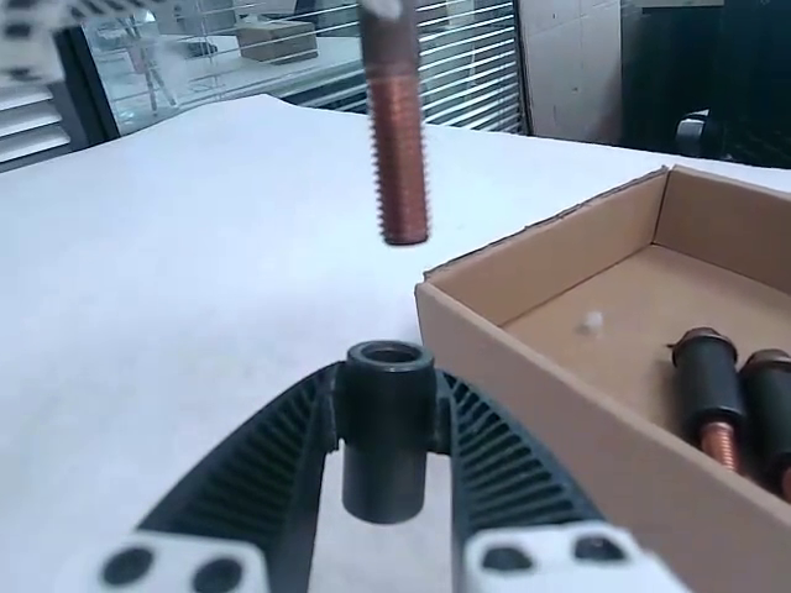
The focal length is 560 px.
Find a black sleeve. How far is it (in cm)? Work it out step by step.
Location: (387, 428)
Endpoints: (384, 340), (384, 523)
Size in the image = 523 - 340 = 183 px
True size ~ 3.9 cm
Distance from the camera = focal length * true size / size in the image = 560 * 3.9 / 183 = 11.9 cm
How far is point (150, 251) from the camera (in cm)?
38.7
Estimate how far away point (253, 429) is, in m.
0.102
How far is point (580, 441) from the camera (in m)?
0.158
